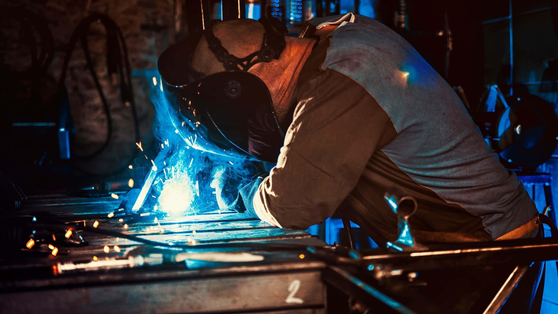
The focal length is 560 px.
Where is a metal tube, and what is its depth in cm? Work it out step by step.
Position in the image: (145, 189)
Edges: (134, 211), (155, 167)
Size in the image = sqrt((155 - 134)^2 + (211 - 167)^2) = 49 px
Real size ≈ 13.7 cm
Distance from the camera = focal length * real size / size in the image = 560 * 13.7 / 49 = 156.6 cm
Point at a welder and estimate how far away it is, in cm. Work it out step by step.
Position in the image: (351, 130)
Edges: (173, 47), (541, 228)
Size in the image = sqrt((541 - 173)^2 + (228 - 47)^2) = 410 px
Real size ≈ 92.4 cm
Distance from the camera = focal length * real size / size in the image = 560 * 92.4 / 410 = 126.2 cm
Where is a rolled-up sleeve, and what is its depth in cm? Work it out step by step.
Position in the image: (321, 151)
Edges: (280, 226), (356, 83)
Size in the image = sqrt((356 - 280)^2 + (226 - 83)^2) = 162 px
Real size ≈ 34.5 cm
Distance from the camera = focal length * real size / size in the image = 560 * 34.5 / 162 = 119.3 cm
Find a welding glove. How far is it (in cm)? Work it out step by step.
Position in the image: (236, 190)
Edges: (213, 180), (253, 198)
Size in the image = sqrt((253 - 213)^2 + (198 - 180)^2) = 44 px
Real size ≈ 12.2 cm
Distance from the camera = focal length * real size / size in the image = 560 * 12.2 / 44 = 155.3 cm
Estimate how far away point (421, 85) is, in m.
1.235
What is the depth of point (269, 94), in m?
1.345
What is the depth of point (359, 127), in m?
1.180
